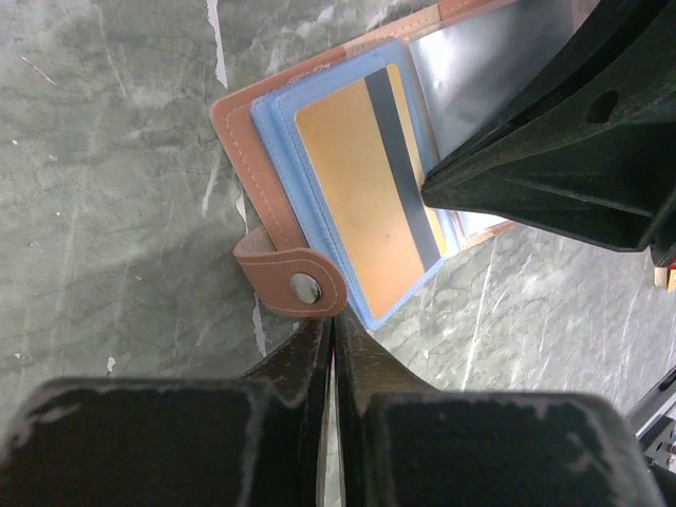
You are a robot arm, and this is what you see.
What's the distance between the spot at (381, 216) and the spot at (578, 196)? Measure in millimeters. Number only.
=> 67
How much distance separates the camera from the spot at (589, 213)? Measure in millimeters. Number only.
=> 149
What's the distance to the spot at (578, 196) from the camera position? Measure in millimeters. Number only.
=> 136
If I'm looking through this camera, how far away is the spot at (346, 250)? Measure in millimeters. Number only.
=> 152
When you look at this picture and think about how far things are from the camera, which would you say is nearer, the spot at (580, 106) or the spot at (381, 216)?
=> spot at (580, 106)
If I'm looking through this camera, how far away is the spot at (169, 265)? Measure in millimeters. Number only.
=> 128
What's the depth to the spot at (236, 256)? Measure in millimeters. Number only.
=> 132
What is the direct line distance between the spot at (346, 250) and the spot at (580, 106)? Measure in millimeters. Number only.
=> 84
